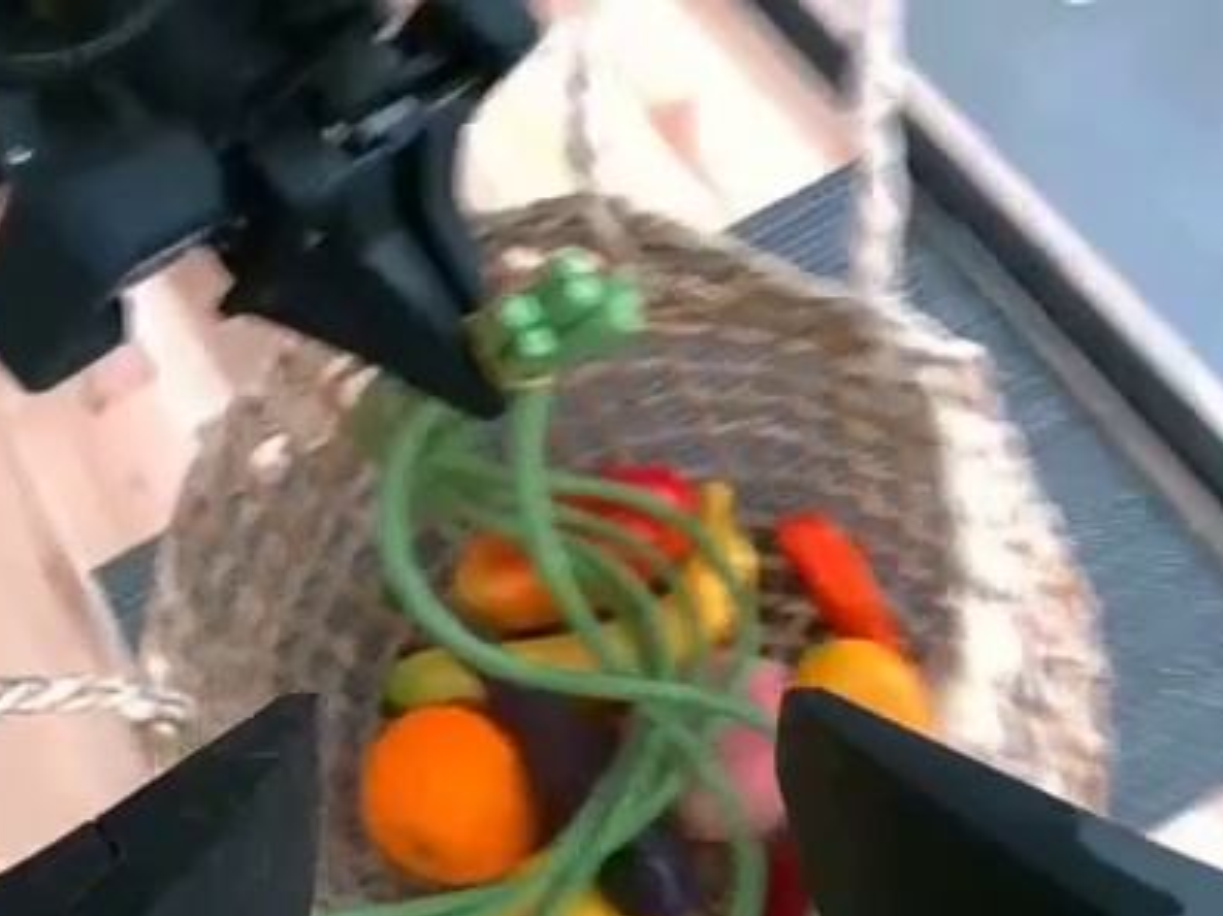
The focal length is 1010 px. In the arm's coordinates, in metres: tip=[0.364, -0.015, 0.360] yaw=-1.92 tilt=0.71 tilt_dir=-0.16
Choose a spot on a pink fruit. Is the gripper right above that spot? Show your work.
Pink fruit: at (744, 744)
Where the gripper would land: (619, 854)
Offset right in the image ≈ 0.050 m
Offset up in the image ≈ 0.042 m
Image right, in the arm's axes = (cos(yaw), sin(yaw)) = (cos(-1.92), sin(-1.92)) = (-0.342, -0.940)
Image up, in the arm's axes = (-sin(yaw), cos(yaw)) = (0.940, -0.342)
Move = offset right × image right + offset up × image up = 0.050 × (-0.342, -0.940) + 0.042 × (0.940, -0.342) = (0.022, -0.061) m
New position = tip + move = (0.364, -0.015) + (0.022, -0.061) = (0.386, -0.076) m
Distance to move = √(0.022² + (-0.061)²) = 0.065 m
Lined up (within 0.02 m)? 0.065 ≥ 0.02, so no
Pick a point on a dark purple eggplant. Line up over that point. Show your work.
Dark purple eggplant: at (558, 728)
Where the gripper would land: (619, 854)
Offset right in the image ≈ -0.022 m
Offset up in the image ≈ 0.049 m
Image right, in the arm's axes = (cos(yaw), sin(yaw)) = (cos(-1.92), sin(-1.92)) = (-0.342, -0.940)
Image up, in the arm's axes = (-sin(yaw), cos(yaw)) = (0.940, -0.342)
Move = offset right × image right + offset up × image up = -0.022 × (-0.342, -0.940) + 0.049 × (0.940, -0.342) = (0.054, 0.004) m
New position = tip + move = (0.364, -0.015) + (0.054, 0.004) = (0.418, -0.011) m
Distance to move = √(0.054² + 0.004²) = 0.054 m
Lined up to begin with (within 0.02 m)? 0.054 ≥ 0.02, so no
